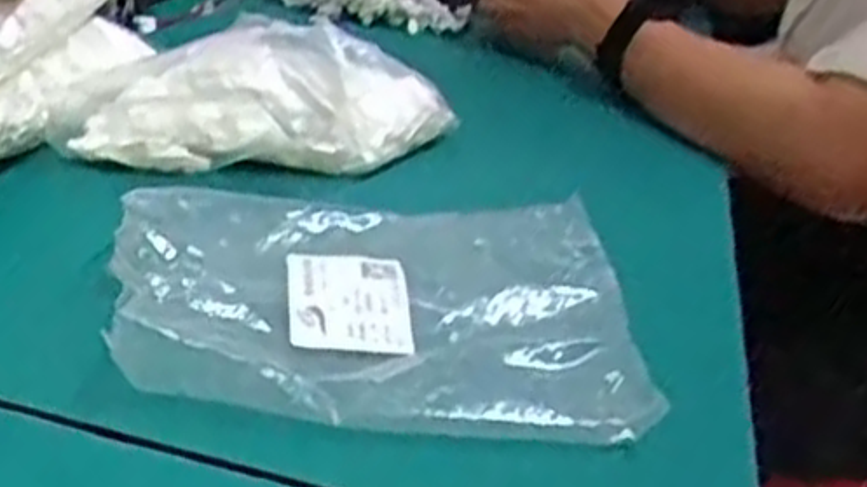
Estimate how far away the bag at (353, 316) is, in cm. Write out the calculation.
Endpoints: (104, 336), (640, 350)
Real span: about 26.8 cm
Apparent span = sqrt((640 - 104)^2 + (350 - 336)^2) = 536 px
Focal length: about 1180 px
Depth = focal length * real span / apparent span = 1180 * 26.8 / 536 = 59.0 cm
